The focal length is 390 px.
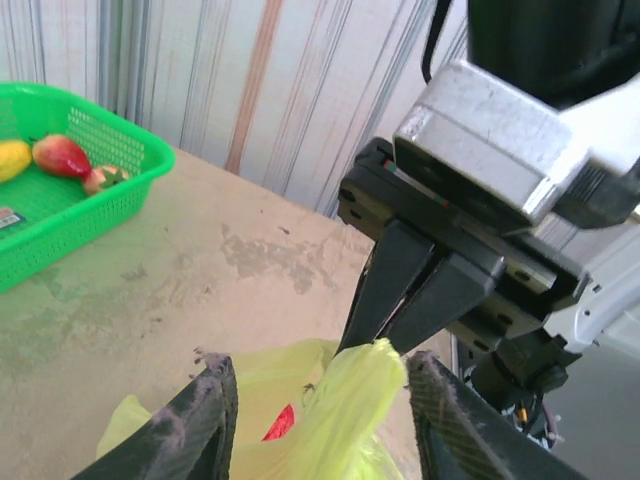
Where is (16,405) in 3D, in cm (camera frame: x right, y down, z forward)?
(-25.7, 14.4, 33.1)

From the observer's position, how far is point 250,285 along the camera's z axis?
536 mm

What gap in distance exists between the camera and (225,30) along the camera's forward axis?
67.4cm

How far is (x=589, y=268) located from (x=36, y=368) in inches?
22.09

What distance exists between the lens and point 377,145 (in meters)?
0.16

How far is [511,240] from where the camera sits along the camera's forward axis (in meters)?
0.15

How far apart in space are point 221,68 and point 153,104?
0.567ft

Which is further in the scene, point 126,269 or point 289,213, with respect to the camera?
point 289,213

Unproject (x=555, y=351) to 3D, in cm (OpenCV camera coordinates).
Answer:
(25.9, 12.3, 41.8)

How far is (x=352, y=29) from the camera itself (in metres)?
0.63

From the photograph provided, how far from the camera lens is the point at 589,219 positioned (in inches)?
3.95

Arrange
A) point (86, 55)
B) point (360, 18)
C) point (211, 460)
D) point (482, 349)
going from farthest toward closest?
point (86, 55)
point (360, 18)
point (482, 349)
point (211, 460)

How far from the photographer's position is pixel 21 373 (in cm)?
35.2

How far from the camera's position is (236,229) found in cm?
61.7

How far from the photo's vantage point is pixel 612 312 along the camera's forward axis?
391mm

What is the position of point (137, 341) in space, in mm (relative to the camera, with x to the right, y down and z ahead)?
(-191, 111, 415)

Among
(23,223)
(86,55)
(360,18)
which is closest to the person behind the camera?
(23,223)

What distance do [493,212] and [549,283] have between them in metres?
0.06

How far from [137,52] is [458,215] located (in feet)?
2.54

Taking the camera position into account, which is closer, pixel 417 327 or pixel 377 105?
pixel 417 327

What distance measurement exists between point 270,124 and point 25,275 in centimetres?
47.3

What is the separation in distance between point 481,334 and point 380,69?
0.57 m
